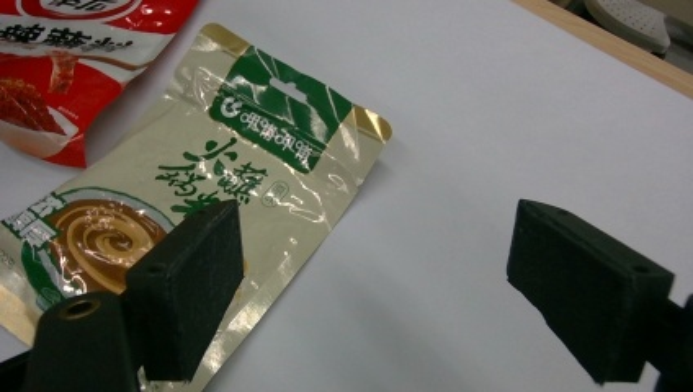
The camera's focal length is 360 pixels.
Query: Can you tell if the spot at (380, 169) is closer to the camera than the spot at (554, 79)? Write 1 for yes and 0 for no.
Result: 1
Query: The spot at (380, 169) to the spot at (76, 203), how far?
Result: About 14.8cm, straight-line.
Query: At what distance from the camera does the spot at (76, 203) appear?
Result: Around 15.0cm.
Query: Which object lies further away from the lens, the spot at (144, 64) or the spot at (567, 368)?
Result: The spot at (144, 64) is the more distant one.
Query: How far into the scene is the spot at (25, 142), counting from the camera?
Result: 17.6cm from the camera.
Query: How far is the spot at (567, 368) away from the spot at (554, 79)?
Result: Somewhere around 21.7cm.
Query: From the spot at (144, 64), how far is the spot at (25, 142)?
Result: Estimated: 7.9cm.
